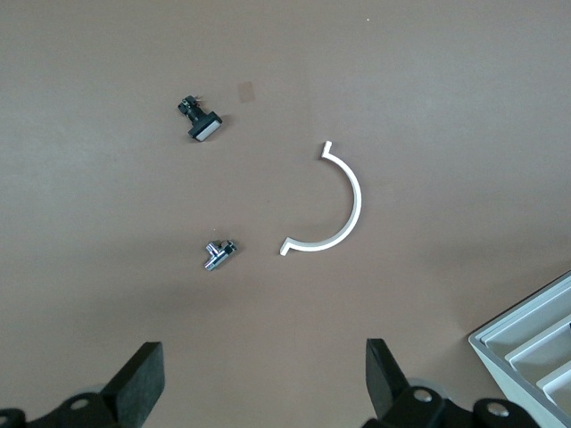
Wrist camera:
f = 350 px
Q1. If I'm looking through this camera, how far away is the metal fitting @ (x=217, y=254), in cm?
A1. 55.3 cm

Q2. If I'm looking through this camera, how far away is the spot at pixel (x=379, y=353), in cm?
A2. 13.2 cm

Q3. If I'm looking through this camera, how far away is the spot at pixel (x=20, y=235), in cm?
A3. 56.1 cm

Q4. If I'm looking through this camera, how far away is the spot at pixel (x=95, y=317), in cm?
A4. 58.5 cm

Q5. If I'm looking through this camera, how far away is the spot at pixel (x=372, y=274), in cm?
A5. 58.4 cm

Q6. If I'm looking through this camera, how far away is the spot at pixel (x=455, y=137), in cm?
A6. 55.1 cm

